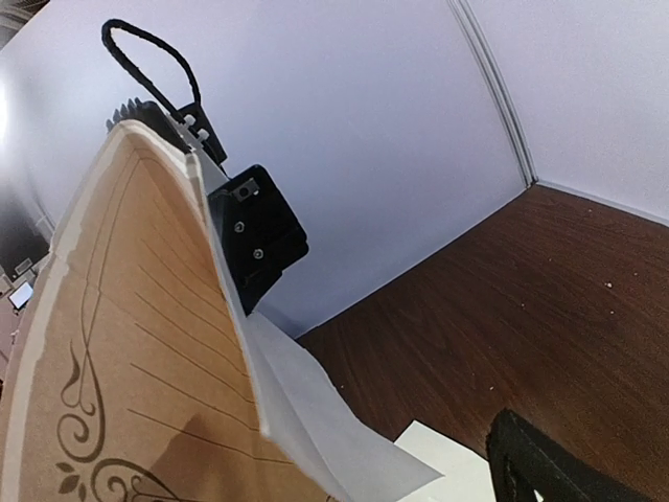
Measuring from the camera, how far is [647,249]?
1.359ft

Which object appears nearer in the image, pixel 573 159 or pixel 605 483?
pixel 605 483

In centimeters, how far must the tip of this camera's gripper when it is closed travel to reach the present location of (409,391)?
42.4

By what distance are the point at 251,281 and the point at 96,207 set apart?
129mm

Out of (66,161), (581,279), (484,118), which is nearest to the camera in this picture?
(581,279)

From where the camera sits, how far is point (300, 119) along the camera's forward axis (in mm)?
650

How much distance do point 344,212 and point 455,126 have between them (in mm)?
316

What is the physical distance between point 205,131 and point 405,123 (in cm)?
52.7

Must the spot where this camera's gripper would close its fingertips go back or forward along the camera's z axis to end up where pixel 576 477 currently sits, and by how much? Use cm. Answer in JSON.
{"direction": "back", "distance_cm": 4.0}

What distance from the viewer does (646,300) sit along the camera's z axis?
1.166 ft

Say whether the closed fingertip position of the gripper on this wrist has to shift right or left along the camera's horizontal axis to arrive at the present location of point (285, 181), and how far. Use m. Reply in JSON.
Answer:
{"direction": "left", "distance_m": 0.106}

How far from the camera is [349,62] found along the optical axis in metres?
0.634

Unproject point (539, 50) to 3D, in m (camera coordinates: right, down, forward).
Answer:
(0.382, -0.377, 0.528)

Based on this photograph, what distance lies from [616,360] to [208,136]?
1.648 feet

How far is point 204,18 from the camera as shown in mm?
542

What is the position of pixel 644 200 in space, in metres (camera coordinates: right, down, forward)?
(0.548, -0.087, 0.469)

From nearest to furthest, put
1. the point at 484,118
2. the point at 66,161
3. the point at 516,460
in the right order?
the point at 516,460, the point at 66,161, the point at 484,118

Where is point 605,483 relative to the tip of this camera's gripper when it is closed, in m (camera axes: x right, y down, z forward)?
(0.053, -0.007, -0.045)

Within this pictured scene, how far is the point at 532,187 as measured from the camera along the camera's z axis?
746mm

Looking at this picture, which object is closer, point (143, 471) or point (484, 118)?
point (143, 471)

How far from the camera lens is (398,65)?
0.657m

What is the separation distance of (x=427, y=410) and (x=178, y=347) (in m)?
0.421

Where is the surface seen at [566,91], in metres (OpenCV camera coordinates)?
(0.427, -0.296, 0.529)

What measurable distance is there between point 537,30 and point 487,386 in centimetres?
61.4

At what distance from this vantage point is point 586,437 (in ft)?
0.915

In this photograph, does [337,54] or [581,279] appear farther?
[337,54]

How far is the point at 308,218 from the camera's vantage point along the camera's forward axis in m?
0.716
